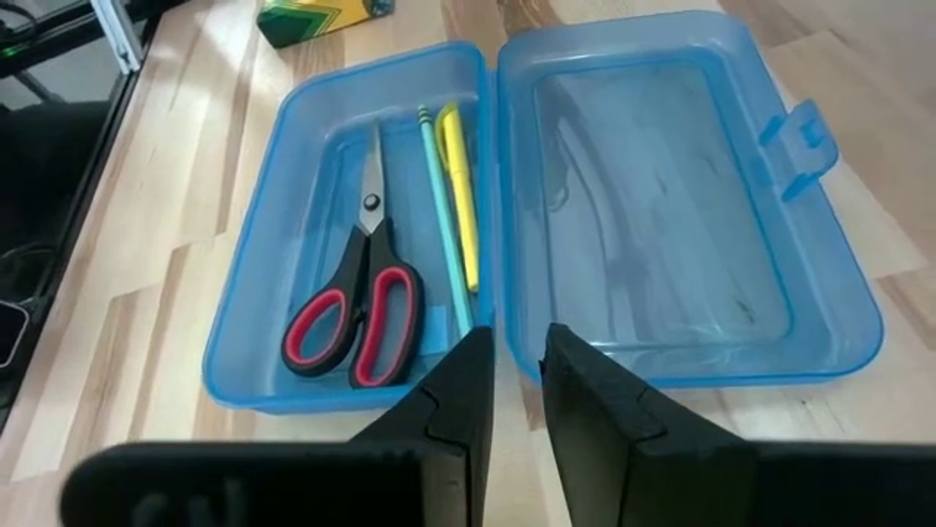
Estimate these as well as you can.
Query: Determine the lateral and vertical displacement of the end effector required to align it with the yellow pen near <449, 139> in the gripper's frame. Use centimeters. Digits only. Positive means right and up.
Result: -2.5, 2.6
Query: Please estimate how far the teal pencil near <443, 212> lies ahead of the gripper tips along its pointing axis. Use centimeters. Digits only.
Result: 16.5
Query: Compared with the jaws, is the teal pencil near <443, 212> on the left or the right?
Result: left
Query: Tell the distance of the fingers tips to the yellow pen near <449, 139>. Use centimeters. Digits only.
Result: 20.4
